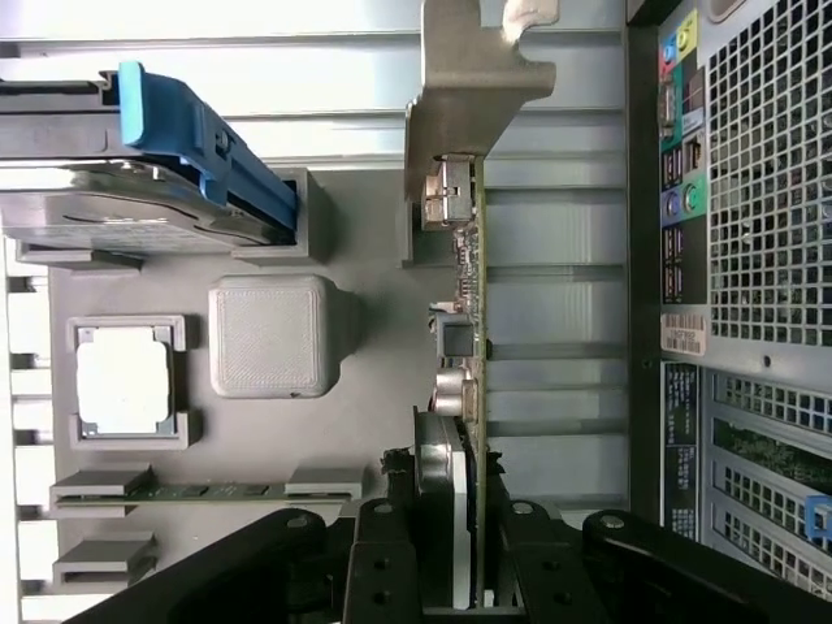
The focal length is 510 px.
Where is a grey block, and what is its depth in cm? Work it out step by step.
Pixel: (265, 334)
Edges: (208, 338), (334, 335)
Apparent size = √((334 − 208)² + (338 − 335)²) = 126 px
True size ≈ 2.9 cm
Depth = focal length × true size / apparent size = 510 × 2.9 / 126 = 11.7 cm
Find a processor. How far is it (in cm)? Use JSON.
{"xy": [125, 377], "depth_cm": 24.3}
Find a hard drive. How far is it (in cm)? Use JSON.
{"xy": [117, 216], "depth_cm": 14.7}
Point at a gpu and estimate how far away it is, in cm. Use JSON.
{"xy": [471, 325], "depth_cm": 13.3}
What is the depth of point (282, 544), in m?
0.093
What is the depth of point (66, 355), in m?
0.254
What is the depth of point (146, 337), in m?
0.243
